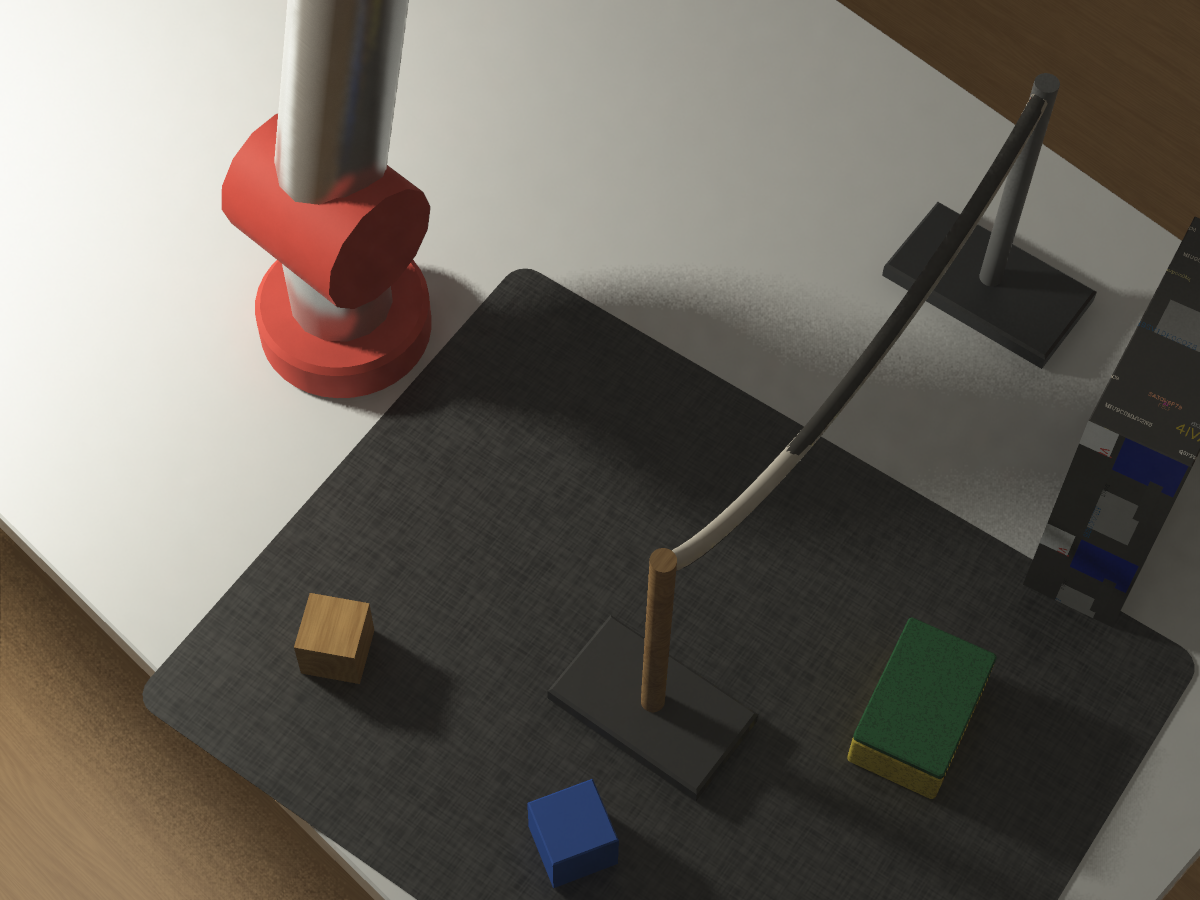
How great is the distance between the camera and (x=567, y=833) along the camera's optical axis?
3.925 feet

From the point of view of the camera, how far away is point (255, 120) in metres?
1.51

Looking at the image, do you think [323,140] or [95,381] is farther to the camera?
[95,381]

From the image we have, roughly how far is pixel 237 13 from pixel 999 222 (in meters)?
0.59

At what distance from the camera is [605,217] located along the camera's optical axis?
147.1cm

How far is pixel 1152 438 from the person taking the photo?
1.15m

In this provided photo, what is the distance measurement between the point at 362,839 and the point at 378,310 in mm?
345

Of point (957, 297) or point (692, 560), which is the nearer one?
point (692, 560)

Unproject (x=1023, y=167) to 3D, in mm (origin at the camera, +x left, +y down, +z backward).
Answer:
(-264, -176, -1314)

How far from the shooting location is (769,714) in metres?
1.28

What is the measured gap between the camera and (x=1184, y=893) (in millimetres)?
1890

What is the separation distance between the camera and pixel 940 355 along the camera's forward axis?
4.640ft

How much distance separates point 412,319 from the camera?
138.3 cm

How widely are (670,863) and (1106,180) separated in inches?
51.30

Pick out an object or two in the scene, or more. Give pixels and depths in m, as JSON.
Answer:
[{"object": "cube", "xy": [573, 833], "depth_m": 1.197}, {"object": "sponge", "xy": [921, 708], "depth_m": 1.240}]

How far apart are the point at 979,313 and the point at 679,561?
1.284 ft

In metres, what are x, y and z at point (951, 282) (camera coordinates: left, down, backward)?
(-0.238, -0.113, -1.425)
